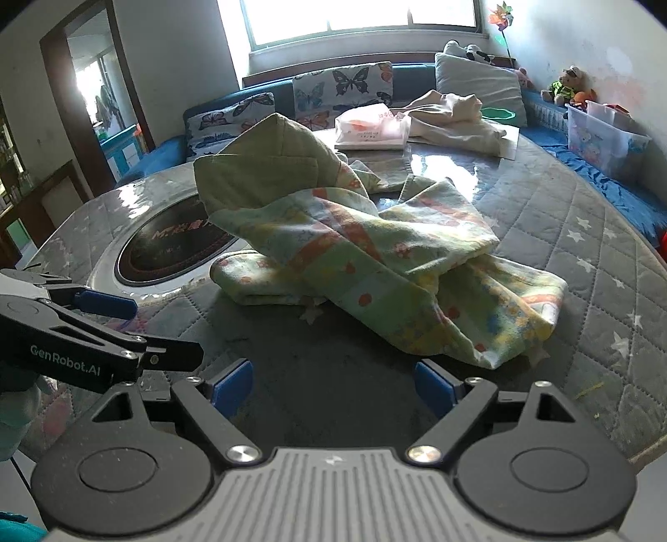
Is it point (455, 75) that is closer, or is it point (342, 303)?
point (342, 303)

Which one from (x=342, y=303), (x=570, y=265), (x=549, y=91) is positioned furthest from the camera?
(x=549, y=91)

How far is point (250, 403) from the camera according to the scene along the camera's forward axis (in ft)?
0.62

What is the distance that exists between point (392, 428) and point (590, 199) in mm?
395

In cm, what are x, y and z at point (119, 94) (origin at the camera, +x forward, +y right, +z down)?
(274.6, -284.1, -257.6)

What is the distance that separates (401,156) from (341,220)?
0.30 meters

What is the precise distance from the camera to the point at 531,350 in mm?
178

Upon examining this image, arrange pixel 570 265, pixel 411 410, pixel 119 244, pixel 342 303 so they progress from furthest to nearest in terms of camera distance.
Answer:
pixel 119 244 → pixel 570 265 → pixel 342 303 → pixel 411 410

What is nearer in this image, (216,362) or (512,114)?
(216,362)

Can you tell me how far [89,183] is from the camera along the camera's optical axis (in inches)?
80.47

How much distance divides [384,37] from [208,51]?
1403 millimetres

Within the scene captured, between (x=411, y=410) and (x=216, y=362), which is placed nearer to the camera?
(x=411, y=410)

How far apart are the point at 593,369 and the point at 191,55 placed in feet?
7.81

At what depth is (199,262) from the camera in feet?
1.08

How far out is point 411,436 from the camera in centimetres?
15.7

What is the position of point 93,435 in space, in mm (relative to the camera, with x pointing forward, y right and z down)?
(49, -55, 34)

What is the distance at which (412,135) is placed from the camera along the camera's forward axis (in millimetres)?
487

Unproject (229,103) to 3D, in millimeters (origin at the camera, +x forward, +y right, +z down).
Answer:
(1659, -674, -1190)

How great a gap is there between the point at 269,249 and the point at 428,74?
1976 millimetres

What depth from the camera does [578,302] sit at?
0.20 meters

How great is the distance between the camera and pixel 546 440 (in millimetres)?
52

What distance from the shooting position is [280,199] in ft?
0.78

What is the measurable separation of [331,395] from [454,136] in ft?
1.49
